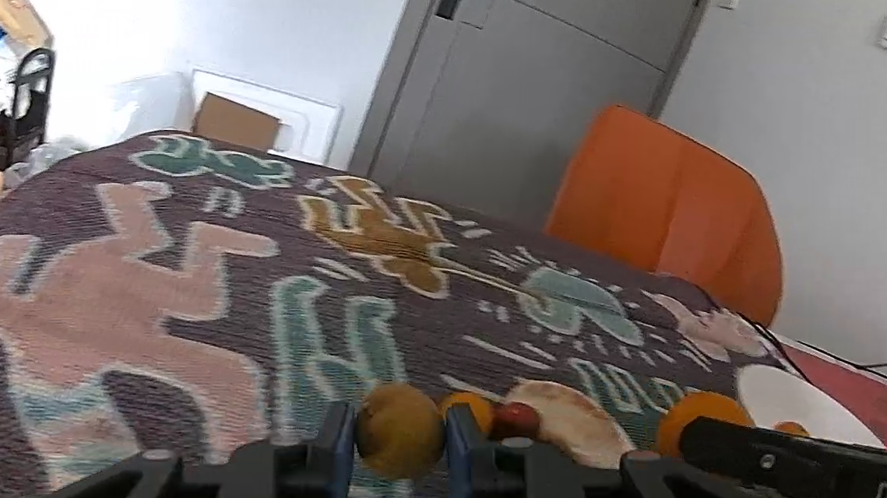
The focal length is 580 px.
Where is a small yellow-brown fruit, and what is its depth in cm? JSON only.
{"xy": [399, 435], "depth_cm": 13.3}
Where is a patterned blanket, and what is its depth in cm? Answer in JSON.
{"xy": [174, 291], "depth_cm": 28.3}
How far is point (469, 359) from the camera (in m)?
0.325
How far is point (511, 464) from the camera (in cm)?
10.5
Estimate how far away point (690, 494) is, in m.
0.084
